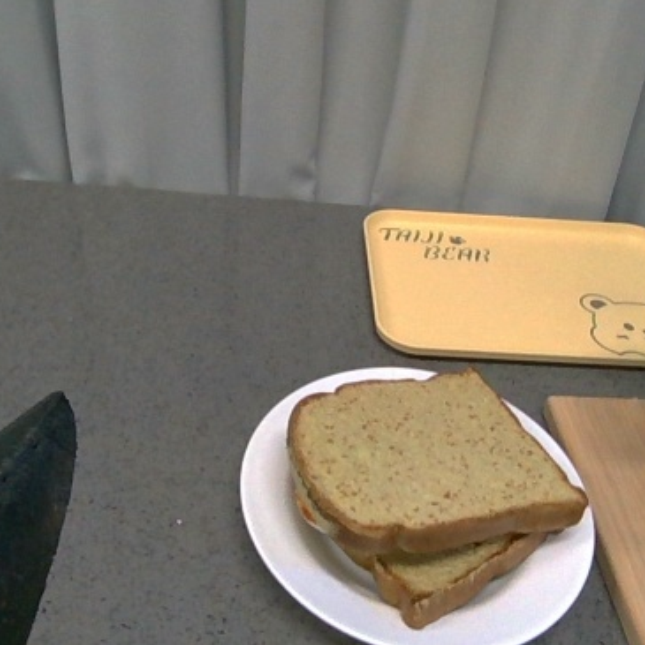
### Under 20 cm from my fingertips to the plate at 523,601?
No

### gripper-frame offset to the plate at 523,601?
10.4 cm right / 24.7 cm down / 14.9 cm forward

